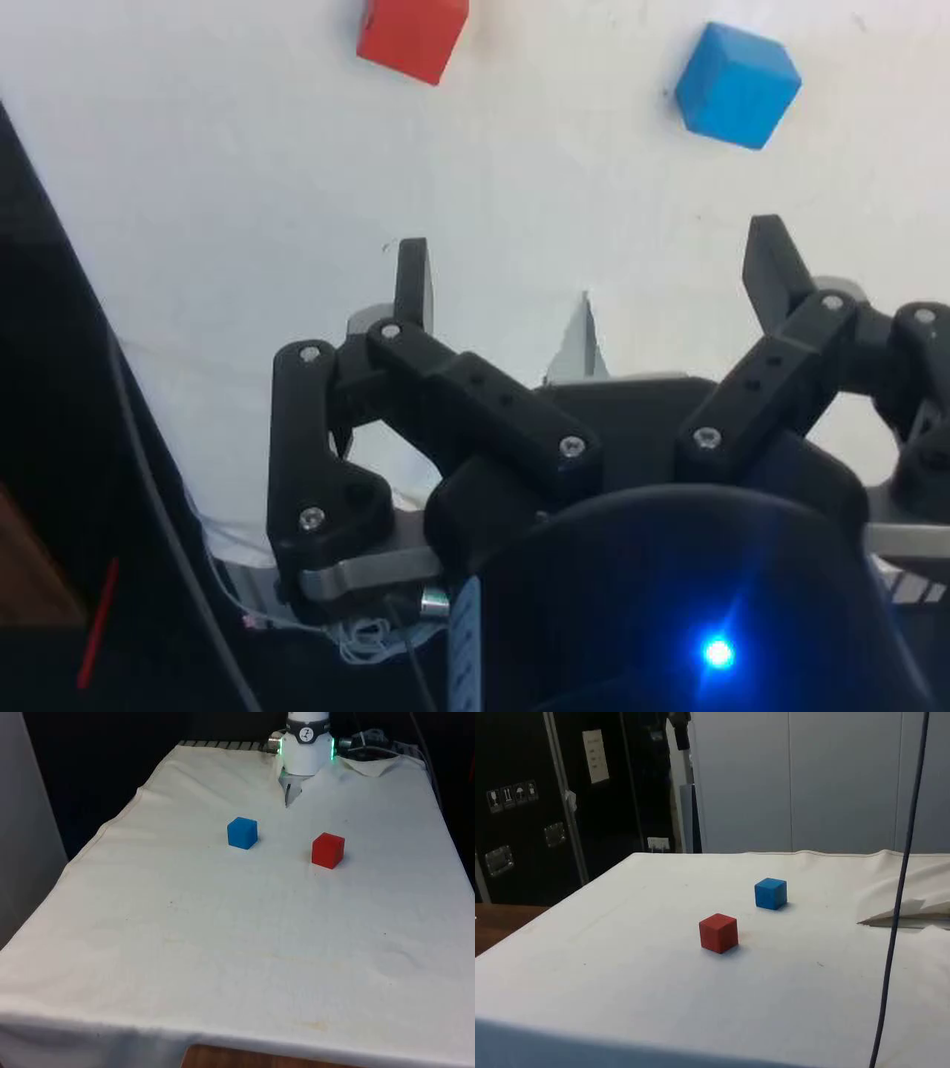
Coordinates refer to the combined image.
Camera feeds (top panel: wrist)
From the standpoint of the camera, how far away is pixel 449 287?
0.69 metres

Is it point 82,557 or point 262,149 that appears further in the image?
point 82,557

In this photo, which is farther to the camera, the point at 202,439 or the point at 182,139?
the point at 202,439

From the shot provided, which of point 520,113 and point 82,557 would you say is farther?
point 82,557

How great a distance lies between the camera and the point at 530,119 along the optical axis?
1.935 feet

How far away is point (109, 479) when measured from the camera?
4.080ft

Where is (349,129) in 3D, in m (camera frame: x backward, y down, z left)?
(-0.594, -0.159, 0.084)

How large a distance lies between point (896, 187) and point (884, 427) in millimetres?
275

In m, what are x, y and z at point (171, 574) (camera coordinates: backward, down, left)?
(-1.187, 0.265, 0.400)

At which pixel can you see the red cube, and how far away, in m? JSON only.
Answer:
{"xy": [414, 33], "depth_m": 0.495}

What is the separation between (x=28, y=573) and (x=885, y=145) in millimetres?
1014

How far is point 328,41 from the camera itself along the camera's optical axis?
55.1 centimetres

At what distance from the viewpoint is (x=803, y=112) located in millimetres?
590

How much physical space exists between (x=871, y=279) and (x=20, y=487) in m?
1.11

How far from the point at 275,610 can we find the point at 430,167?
638mm

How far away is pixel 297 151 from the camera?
0.61 metres

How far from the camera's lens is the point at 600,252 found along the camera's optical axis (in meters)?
0.67

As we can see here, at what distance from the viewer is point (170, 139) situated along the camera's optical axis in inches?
23.55
